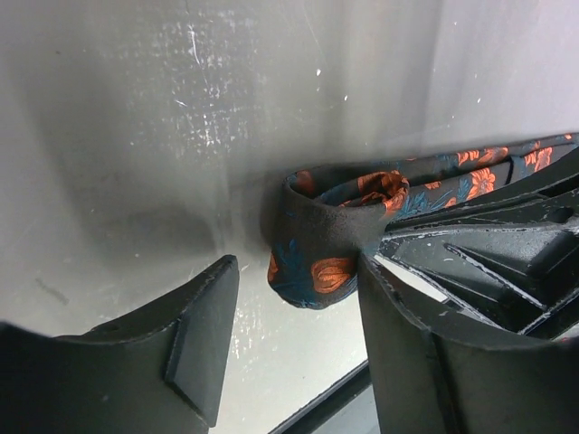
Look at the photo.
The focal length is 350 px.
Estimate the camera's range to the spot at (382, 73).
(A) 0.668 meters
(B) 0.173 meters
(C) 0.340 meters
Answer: (B)
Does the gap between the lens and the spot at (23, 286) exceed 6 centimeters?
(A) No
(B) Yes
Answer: (B)
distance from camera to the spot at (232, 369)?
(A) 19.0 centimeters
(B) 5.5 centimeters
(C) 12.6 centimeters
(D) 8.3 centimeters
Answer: (A)
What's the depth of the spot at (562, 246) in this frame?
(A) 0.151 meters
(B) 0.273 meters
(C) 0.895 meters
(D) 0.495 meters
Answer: (A)
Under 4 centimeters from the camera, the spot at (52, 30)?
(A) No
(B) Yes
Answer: (A)
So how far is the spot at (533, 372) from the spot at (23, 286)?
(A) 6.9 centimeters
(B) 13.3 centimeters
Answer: (B)
